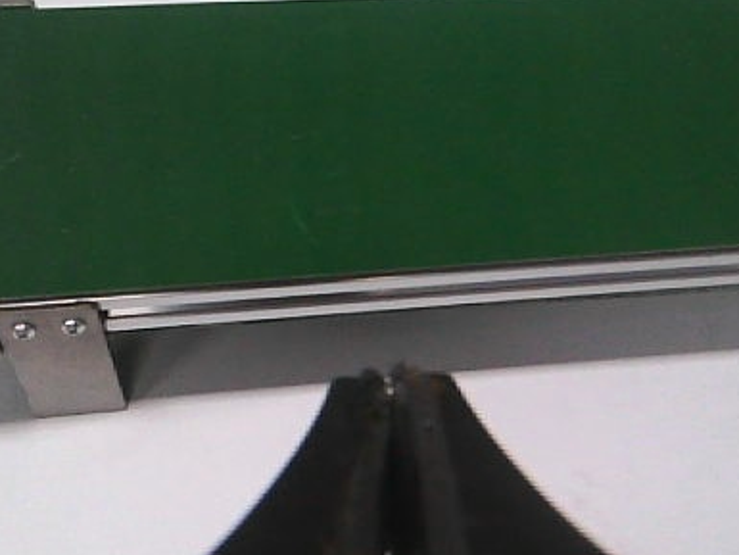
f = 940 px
Along the camera's viewing axis, the point at column 475, row 315 is 39.6cm out.
The point at column 71, row 89 sits deeper in the scene than the point at column 348, row 486, by 27.8cm.
Measured from the camera, the point at column 655, row 116 is 37.0cm away.
In terms of distance to the camera, between the point at column 319, row 383 and the point at column 302, row 262 the larger belongs to the point at column 319, row 383.
